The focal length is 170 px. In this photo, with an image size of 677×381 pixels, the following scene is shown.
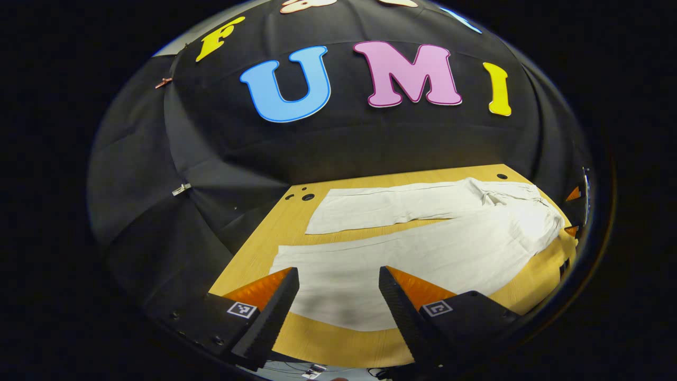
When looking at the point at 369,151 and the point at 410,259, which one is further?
the point at 369,151

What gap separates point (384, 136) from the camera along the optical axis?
549mm

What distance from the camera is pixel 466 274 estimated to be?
0.702ft

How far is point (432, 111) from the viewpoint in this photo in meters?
0.446

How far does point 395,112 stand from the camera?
47.9 cm

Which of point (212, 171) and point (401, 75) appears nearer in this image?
point (401, 75)

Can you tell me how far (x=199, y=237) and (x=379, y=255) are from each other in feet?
2.658

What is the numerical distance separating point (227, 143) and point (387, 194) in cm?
69.6

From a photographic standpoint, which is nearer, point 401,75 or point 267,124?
point 401,75

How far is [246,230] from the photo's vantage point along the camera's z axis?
2.468 ft

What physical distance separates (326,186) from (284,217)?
0.235m

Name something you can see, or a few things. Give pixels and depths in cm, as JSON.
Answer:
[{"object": "white trousers", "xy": [423, 248], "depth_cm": 31.0}]

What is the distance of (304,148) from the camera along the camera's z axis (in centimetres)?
61.8

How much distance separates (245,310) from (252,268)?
37.4cm

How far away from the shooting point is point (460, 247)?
0.274m

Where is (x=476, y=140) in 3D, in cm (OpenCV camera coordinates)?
(55.3, -24.7, 47.5)

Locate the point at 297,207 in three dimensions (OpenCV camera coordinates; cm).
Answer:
(-15.0, 5.1, 60.4)

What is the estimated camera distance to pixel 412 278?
115mm
